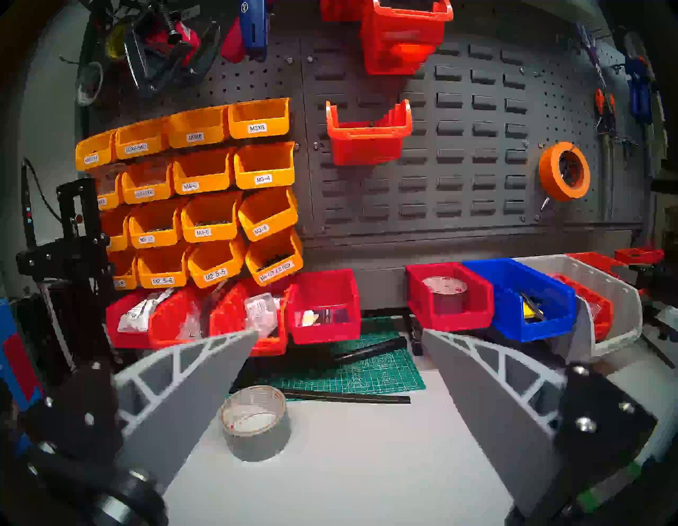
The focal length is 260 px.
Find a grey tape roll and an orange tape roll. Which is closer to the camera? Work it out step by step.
Grey tape roll: pixel (255, 420), depth ≈ 34.0 cm
Orange tape roll: pixel (559, 190), depth ≈ 43.5 cm
Compare the depths: 34.0 < 43.5
Answer: grey tape roll
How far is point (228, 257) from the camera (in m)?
0.468
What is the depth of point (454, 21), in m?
0.392
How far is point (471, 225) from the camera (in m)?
0.504
